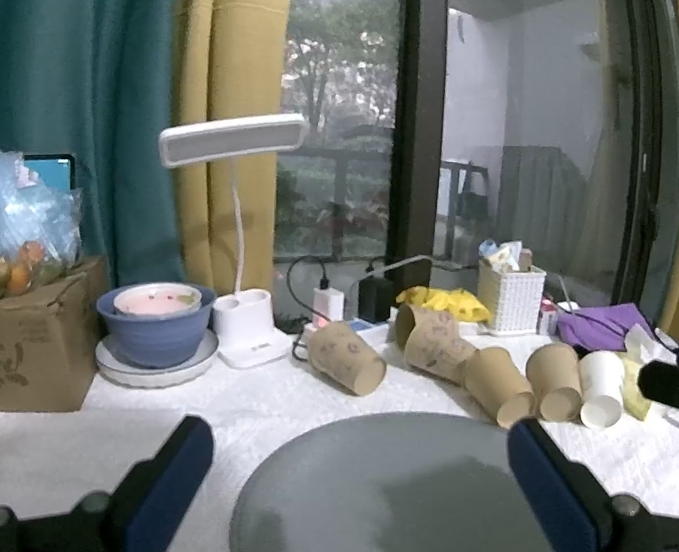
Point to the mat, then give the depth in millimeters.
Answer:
(396, 542), 239 millimeters

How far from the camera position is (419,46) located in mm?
632

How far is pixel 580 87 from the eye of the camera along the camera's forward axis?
855 mm

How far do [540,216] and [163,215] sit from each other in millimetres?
869

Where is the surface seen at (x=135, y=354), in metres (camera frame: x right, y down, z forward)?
(-0.256, 0.091, 0.435)

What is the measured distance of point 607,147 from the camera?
37.69 inches

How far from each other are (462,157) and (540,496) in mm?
790

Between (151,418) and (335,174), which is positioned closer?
(151,418)

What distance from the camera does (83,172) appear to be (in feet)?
1.594

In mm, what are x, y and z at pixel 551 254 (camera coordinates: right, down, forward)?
(582, -70, 969)

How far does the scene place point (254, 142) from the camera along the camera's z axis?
15.55 inches

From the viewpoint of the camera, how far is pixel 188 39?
41.8 cm

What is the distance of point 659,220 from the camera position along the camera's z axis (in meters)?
0.918

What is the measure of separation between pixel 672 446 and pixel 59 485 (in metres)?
0.656

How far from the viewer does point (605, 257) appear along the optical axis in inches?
42.54

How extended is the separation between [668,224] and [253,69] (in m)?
1.302

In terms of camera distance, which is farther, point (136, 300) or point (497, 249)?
point (497, 249)
